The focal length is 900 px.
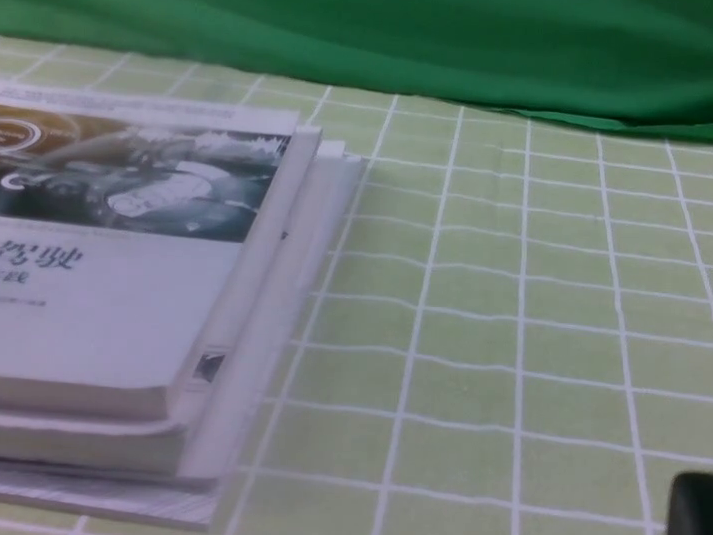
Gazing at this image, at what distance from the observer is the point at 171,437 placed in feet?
1.016

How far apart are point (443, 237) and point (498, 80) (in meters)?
0.210

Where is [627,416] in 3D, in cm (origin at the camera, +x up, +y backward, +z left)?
(-5.9, -34.9, -10.7)

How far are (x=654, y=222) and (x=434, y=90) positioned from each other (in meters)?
0.213

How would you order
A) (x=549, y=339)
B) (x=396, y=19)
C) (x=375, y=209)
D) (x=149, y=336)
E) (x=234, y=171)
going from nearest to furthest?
(x=149, y=336) → (x=549, y=339) → (x=234, y=171) → (x=375, y=209) → (x=396, y=19)

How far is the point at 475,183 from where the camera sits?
0.526 m

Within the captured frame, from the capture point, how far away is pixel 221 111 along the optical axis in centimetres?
51.0

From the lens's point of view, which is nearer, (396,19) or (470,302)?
(470,302)

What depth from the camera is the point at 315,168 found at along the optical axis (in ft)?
1.671

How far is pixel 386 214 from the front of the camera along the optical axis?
489mm

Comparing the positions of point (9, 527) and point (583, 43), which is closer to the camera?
point (9, 527)

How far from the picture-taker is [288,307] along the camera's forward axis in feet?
1.322

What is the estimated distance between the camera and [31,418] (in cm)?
31.6

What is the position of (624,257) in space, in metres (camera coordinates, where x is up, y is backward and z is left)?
(0.005, -0.456, -0.138)

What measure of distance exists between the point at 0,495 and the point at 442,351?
17.2 centimetres

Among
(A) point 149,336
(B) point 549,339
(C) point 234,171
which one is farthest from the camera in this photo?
(C) point 234,171

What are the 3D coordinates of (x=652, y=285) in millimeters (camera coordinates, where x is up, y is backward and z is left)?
(-9, -433, -145)

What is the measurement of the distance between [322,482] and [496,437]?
0.068m

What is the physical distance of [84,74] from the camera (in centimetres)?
64.1

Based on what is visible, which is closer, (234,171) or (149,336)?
(149,336)

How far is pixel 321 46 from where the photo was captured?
0.658 meters

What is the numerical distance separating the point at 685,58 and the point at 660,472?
37.0 centimetres

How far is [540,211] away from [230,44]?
0.282 metres
